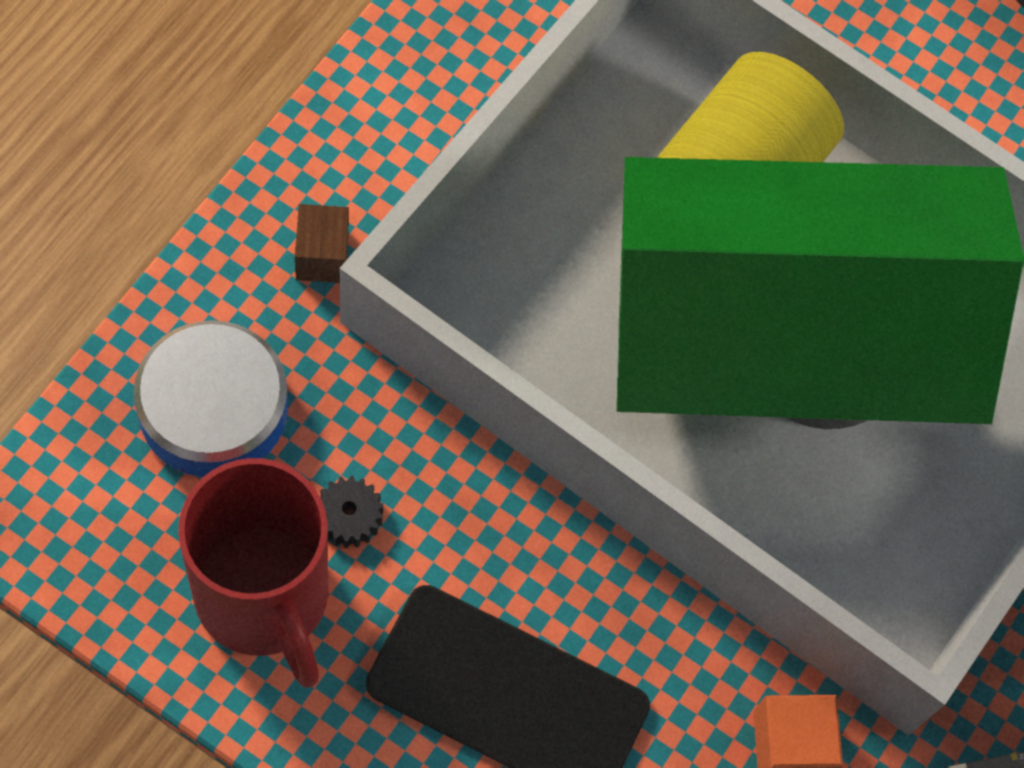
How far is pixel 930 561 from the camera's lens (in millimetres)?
1186

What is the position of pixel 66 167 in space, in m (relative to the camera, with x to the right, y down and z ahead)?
(-0.423, -0.206, 1.974)

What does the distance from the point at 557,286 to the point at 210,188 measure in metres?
0.819

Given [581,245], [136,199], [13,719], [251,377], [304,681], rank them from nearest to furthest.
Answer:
1. [304,681]
2. [251,377]
3. [581,245]
4. [13,719]
5. [136,199]

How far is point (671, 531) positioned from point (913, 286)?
0.632 ft

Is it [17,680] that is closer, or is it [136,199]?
[17,680]

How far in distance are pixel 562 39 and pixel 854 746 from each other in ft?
1.431

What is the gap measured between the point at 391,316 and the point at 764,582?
0.825ft

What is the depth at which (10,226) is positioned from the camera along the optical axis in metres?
1.947

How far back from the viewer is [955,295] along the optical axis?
3.475 ft

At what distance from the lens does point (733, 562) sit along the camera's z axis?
3.656ft

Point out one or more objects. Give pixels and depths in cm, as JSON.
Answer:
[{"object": "gear", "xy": [357, 502], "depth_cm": 116.0}, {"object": "phone", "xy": [503, 688], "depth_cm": 113.4}]

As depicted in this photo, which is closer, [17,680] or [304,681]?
[304,681]

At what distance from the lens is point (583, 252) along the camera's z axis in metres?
1.242

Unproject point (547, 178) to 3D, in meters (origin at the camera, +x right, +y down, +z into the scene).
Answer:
(0.021, -0.124, 1.258)

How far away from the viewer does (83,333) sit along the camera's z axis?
191.3 centimetres

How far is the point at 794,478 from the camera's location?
1.198 m

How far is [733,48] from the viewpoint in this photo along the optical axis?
128.4cm
